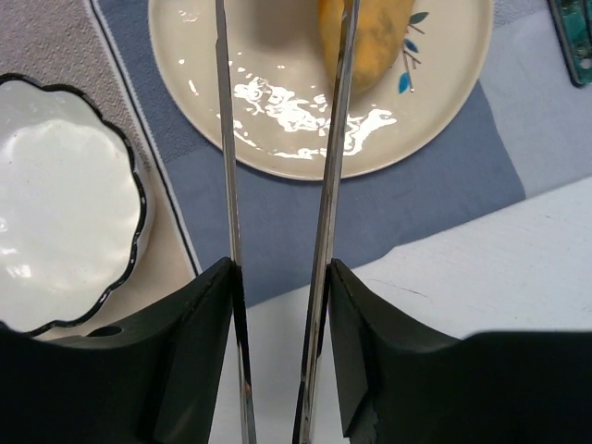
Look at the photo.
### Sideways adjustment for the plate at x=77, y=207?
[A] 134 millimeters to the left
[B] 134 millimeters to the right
A

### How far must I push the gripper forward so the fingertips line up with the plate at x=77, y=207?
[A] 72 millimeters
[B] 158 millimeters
A

